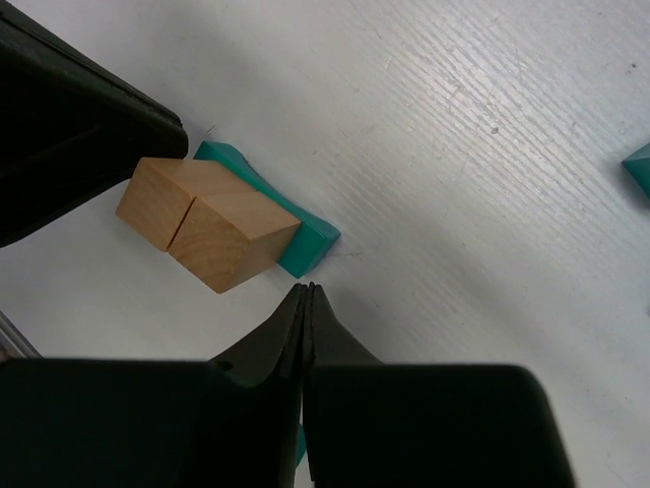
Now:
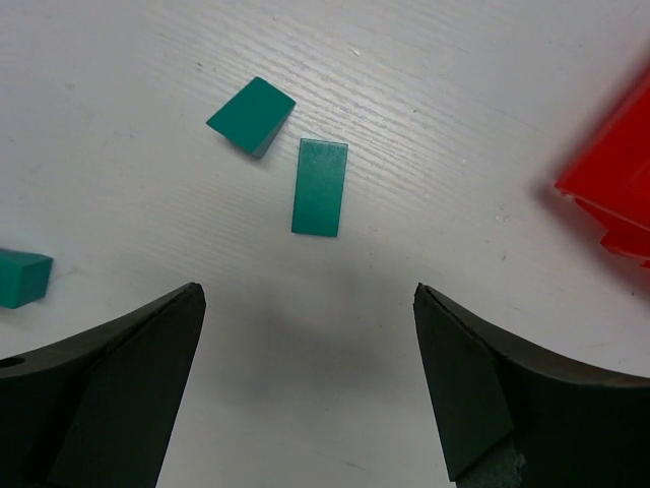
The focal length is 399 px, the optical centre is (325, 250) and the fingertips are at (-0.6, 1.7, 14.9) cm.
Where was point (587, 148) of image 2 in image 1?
out of view
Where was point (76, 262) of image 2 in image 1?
[363, 246]
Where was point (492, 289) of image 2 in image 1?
out of view
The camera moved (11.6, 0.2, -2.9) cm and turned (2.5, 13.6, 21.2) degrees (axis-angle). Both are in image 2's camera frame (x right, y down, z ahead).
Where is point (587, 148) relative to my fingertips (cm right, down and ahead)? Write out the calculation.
In image 1: out of view, so can't triangulate
Depth ≈ 19.9 cm
Right of the camera ≈ 13.3 cm
Down from the camera ≈ -5.1 cm
Offset = (right, down, depth) − fingertips = (13.3, -5.1, 19.9) − (-0.6, 1.7, 14.9) = (13.9, -6.8, 5.0) cm
Between the fingers? no
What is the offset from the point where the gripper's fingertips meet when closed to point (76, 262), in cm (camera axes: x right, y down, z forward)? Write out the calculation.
In image 1: (363, 246)
Lens distortion: small
Without the rotation = (363, 246) rotated by (-2.5, -13.6, -21.2) degrees = (269, 267)
Disparity in x = 269 − 76 = 193 px
Pixels from centre = 269 − 325 = -56 px
Depth = (focal length × move right − pixels from centre × move ahead) / disparity = (399 × 11.6 − (-56) × (-2.9)) / 193 = (4628.4 − 162.4) / 193 = 4466 / 193 = 23.1 cm
Right of the camera = (x − centre x) × depth / focal length = (76 − 325) × 23.1 / 399 = -14.4 cm
Down from the camera = (y − centre y) × depth / focal length = (262 − 250) × 23.1 / 399 = 0.7 cm
Offset = (right, down, depth) − fingertips = (-14.4, 0.7, 23.1) − (-0.6, 1.7, 14.9) = (-13.8, -1.0, 8.2) cm
Between the fingers? no
